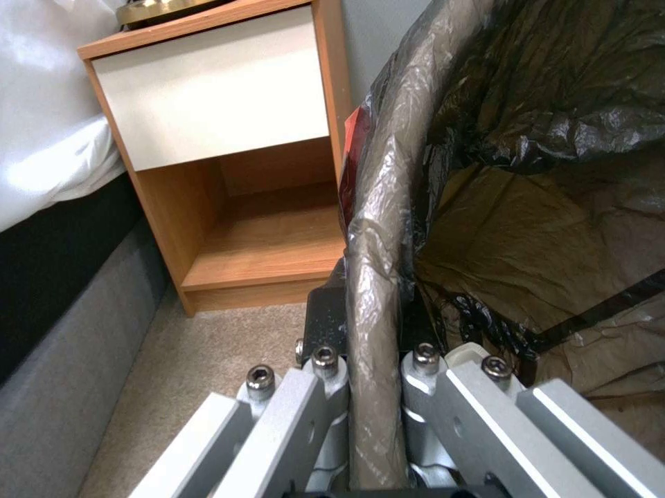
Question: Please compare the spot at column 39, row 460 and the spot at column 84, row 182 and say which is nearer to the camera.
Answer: the spot at column 39, row 460

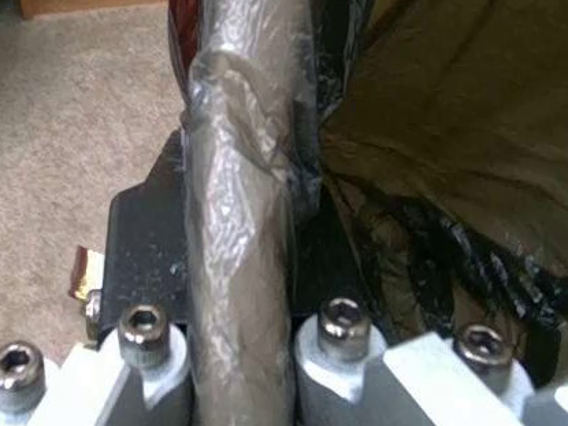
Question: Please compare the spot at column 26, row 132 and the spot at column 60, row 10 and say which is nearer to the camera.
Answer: the spot at column 26, row 132

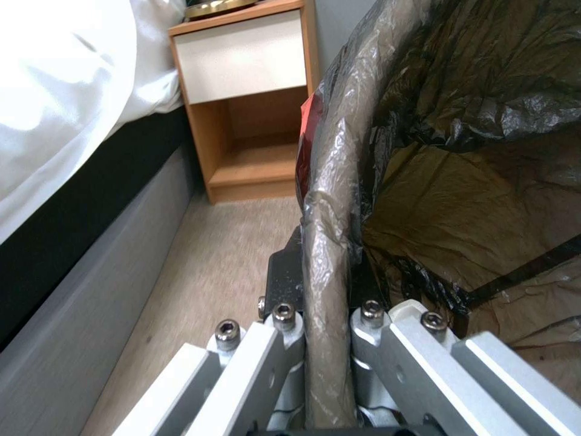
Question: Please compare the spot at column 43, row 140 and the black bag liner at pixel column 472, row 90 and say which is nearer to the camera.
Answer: the black bag liner at pixel column 472, row 90

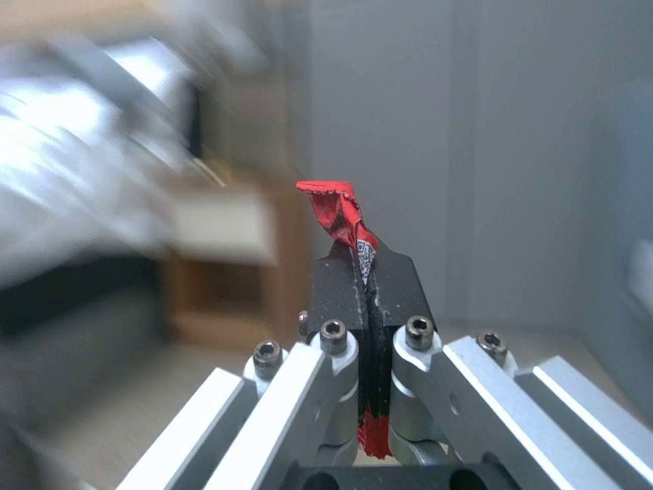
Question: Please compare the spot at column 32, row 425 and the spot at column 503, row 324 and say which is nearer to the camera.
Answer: the spot at column 32, row 425

